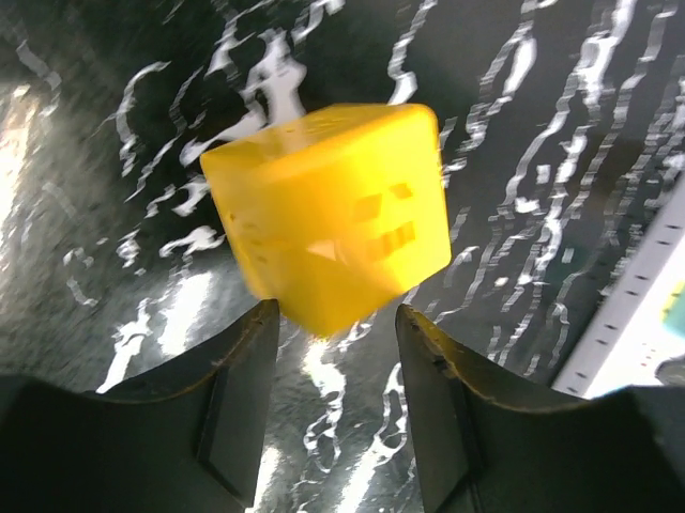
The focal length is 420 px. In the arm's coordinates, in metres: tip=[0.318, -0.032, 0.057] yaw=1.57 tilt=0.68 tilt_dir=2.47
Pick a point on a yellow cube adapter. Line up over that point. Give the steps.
Yellow cube adapter: pixel (329, 198)
Spot straight below the gripper: (338, 314)
Offset right in the image ≈ -0.008 m
Offset up in the image ≈ 0.045 m
Image right, in the arm's axes = (cos(yaw), sin(yaw)) = (cos(1.57), sin(1.57)) = (0.001, 1.000)
Image up, in the arm's axes = (-sin(yaw), cos(yaw)) = (-1.000, 0.001)
Move = offset right × image right + offset up × image up = -0.008 × (0.001, 1.000) + 0.045 × (-1.000, 0.001) = (-0.045, -0.008) m
New position = tip + move = (0.318, -0.032) + (-0.045, -0.008) = (0.273, -0.040) m
Length of the move = √((-0.045)² + (-0.008)²) = 0.046 m
Lined up to begin with (within 0.02 m)? 0.046 ≥ 0.02, so no
